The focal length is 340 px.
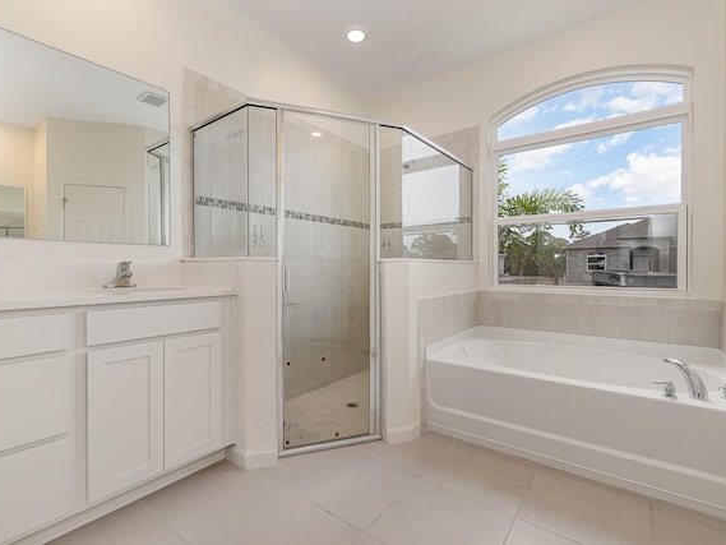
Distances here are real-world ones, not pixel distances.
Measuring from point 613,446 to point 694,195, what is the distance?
1.76 metres

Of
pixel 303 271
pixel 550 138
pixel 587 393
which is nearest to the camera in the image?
pixel 587 393

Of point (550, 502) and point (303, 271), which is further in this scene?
point (303, 271)

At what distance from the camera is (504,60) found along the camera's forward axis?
2928 millimetres

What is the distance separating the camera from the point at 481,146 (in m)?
3.07

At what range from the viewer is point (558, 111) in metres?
2.78

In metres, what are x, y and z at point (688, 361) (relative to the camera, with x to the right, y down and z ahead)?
(2.12, 0.58, 2.19)

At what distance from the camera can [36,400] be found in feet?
4.21

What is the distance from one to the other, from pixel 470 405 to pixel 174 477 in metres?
1.66

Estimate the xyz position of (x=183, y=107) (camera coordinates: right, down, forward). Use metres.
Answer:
(-1.13, -1.03, 2.19)

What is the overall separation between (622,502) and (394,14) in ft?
10.5

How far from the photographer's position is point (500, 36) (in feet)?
8.88

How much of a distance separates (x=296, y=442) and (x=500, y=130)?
2.96m

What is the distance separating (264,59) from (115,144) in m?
1.35

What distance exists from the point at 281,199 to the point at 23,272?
4.04ft

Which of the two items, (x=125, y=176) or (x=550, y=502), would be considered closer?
(x=550, y=502)

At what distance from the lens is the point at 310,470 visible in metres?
1.83

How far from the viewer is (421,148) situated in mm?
2616

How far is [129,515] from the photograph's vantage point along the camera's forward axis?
1512mm

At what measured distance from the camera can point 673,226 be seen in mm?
2330

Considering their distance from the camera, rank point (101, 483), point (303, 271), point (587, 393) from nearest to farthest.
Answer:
point (101, 483) → point (587, 393) → point (303, 271)

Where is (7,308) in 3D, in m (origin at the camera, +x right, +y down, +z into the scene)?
(-1.21, 0.12, 1.20)

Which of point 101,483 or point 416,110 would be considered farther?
point 416,110
